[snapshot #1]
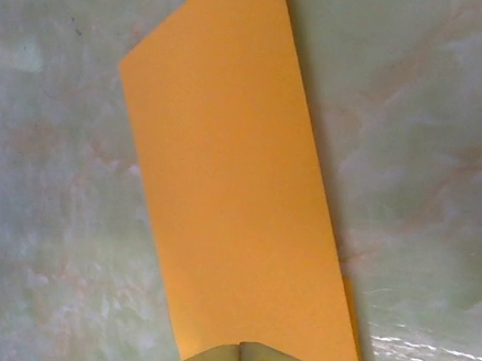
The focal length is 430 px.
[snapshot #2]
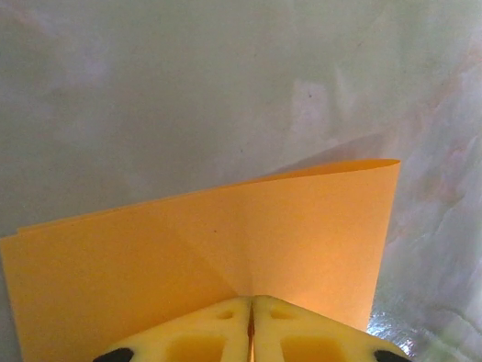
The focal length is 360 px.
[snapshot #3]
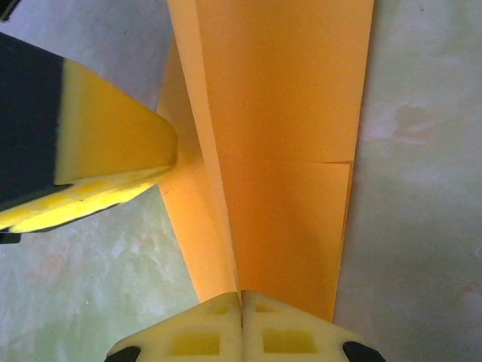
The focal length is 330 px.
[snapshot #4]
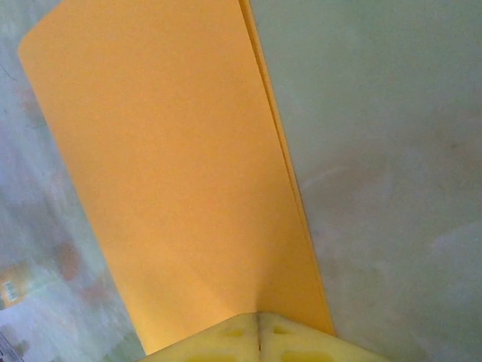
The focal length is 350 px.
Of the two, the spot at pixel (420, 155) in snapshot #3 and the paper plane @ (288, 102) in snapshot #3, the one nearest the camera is the spot at pixel (420, 155) in snapshot #3.
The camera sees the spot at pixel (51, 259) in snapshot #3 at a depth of 21 centimetres.
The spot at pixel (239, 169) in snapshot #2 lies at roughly 8 centimetres from the camera.
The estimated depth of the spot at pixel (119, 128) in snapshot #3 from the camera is 10 centimetres.
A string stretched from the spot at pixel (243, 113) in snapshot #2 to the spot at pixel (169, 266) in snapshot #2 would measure 4 centimetres.
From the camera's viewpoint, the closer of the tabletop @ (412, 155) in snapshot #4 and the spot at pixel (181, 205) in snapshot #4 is the tabletop @ (412, 155) in snapshot #4.
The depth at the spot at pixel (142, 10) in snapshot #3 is 18 centimetres.
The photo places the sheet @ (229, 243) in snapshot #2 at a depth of 8 centimetres.
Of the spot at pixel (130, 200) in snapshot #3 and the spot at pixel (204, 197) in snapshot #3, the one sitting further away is the spot at pixel (130, 200) in snapshot #3.
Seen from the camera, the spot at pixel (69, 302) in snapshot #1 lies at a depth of 27 centimetres.
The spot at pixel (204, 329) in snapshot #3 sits 7 centimetres from the camera.
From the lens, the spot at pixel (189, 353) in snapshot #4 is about 7 centimetres away.
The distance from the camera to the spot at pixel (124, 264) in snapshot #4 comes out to 14 centimetres.
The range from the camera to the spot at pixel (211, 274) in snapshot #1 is 17 centimetres.
